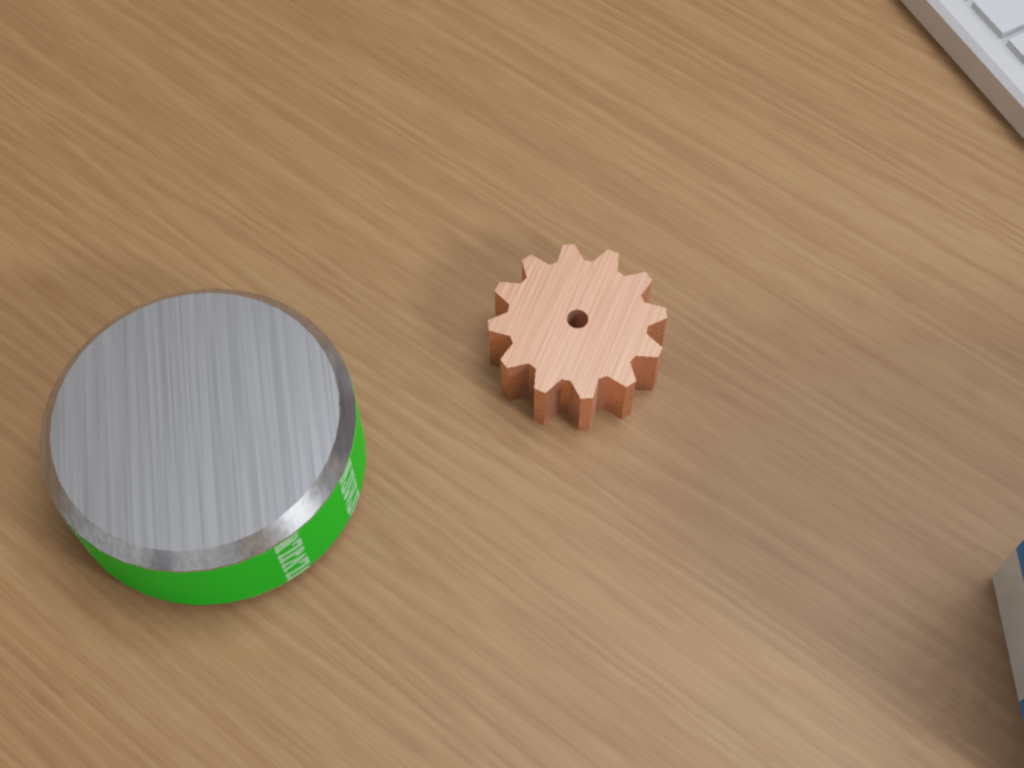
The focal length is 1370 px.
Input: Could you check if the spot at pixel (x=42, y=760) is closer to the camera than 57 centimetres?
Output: yep
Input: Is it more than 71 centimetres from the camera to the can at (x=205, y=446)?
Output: nope
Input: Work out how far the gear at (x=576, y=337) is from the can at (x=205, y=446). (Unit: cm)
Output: approximately 10.8 centimetres
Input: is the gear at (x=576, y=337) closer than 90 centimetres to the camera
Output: yep
